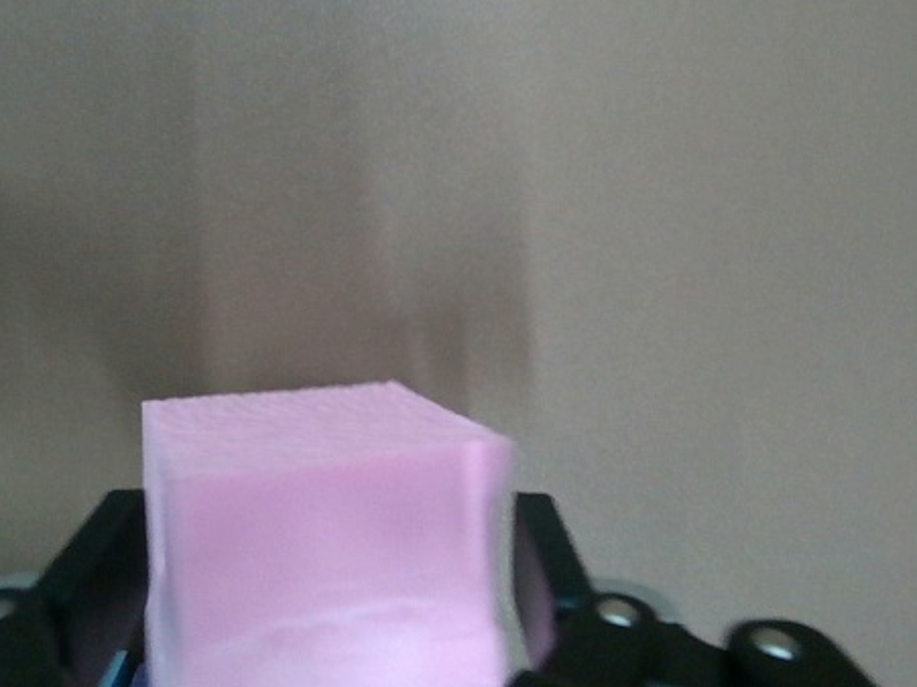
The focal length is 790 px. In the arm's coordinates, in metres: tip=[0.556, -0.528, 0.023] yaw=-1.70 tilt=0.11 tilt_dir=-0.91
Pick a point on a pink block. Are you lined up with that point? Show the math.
Pink block: pixel (322, 539)
Spot straight below the gripper: (329, 552)
Offset right in the image ≈ -0.001 m
Offset up in the image ≈ 0.010 m
Image right, in the arm's axes = (cos(yaw), sin(yaw)) = (cos(-1.70), sin(-1.70)) = (-0.129, -0.992)
Image up, in the arm's axes = (-sin(yaw), cos(yaw)) = (0.992, -0.129)
Move = offset right · image right + offset up · image up = -0.001 · (-0.129, -0.992) + 0.010 · (0.992, -0.129) = (0.010, 0.000) m
New position = tip + move = (0.556, -0.528) + (0.010, 0.000) = (0.566, -0.528) m
Length of the move = √(0.010² + 0.000²) = 0.010 m
Lined up (within 0.02 m)? 0.010 < 0.02, so yes
